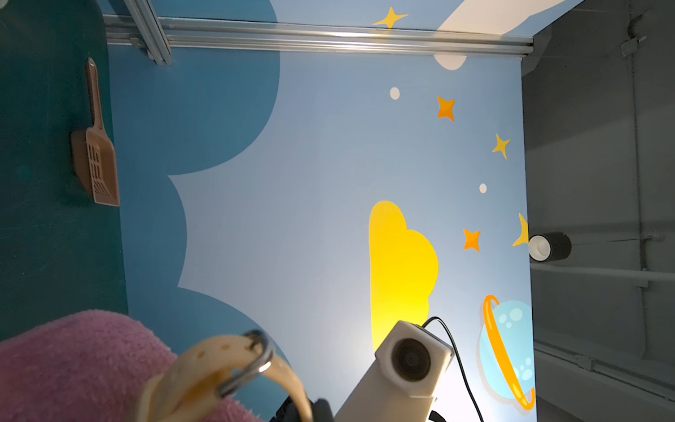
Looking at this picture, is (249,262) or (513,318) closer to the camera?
(249,262)

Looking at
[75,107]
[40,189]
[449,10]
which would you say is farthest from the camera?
[449,10]

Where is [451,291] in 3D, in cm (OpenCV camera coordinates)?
(26.4, 18.1, 72.8)

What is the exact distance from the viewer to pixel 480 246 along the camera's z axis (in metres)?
0.756

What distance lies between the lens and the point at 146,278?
536 mm

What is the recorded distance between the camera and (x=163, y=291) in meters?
0.545

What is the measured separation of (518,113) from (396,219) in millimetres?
404

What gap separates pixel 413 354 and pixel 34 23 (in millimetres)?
500

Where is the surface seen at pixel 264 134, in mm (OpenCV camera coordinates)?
(-153, -142, 617)

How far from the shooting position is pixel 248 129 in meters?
0.609

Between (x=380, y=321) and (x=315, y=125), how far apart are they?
0.423 metres

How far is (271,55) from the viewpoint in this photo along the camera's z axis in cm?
63.0

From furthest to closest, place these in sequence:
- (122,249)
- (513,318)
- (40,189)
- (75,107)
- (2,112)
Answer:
(513,318) → (122,249) → (75,107) → (40,189) → (2,112)

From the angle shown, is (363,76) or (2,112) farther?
(363,76)

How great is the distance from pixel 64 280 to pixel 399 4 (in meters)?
0.695

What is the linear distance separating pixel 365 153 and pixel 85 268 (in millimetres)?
540

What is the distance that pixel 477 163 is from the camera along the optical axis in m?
0.764

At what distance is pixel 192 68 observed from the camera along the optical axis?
582 millimetres

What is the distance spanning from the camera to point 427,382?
17.1 cm

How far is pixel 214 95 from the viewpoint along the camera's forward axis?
0.592 metres

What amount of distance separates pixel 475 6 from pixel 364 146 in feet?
1.065

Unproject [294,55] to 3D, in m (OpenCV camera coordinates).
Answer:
(-0.094, -0.298, 0.644)

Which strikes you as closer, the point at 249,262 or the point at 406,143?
the point at 249,262
